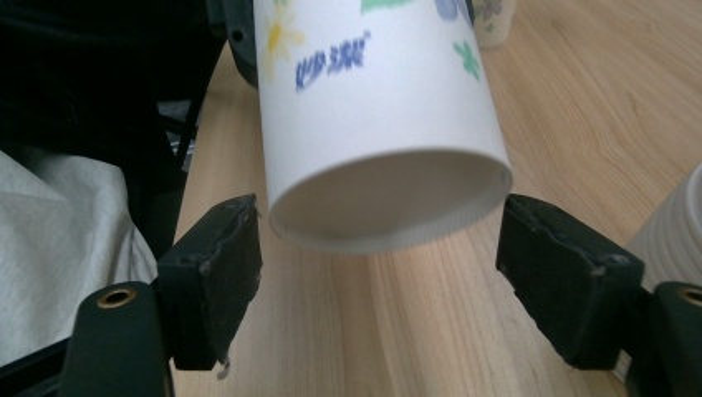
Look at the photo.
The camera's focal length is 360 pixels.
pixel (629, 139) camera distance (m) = 0.241
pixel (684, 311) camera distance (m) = 0.058
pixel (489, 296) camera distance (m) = 0.196
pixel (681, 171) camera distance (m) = 0.220
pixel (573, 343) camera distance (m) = 0.070
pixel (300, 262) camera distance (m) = 0.231
